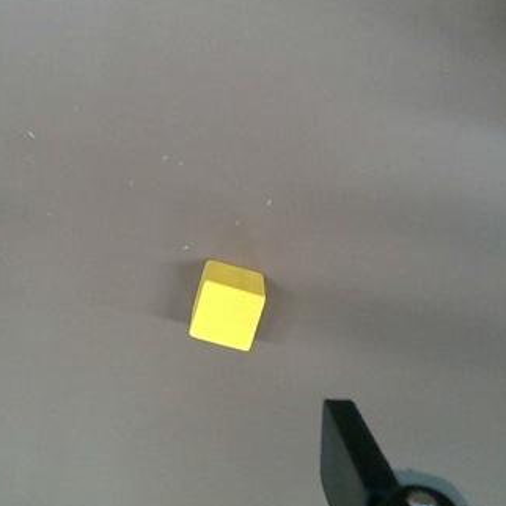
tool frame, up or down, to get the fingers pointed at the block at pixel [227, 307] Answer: down
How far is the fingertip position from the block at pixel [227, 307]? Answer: 12.1 inches
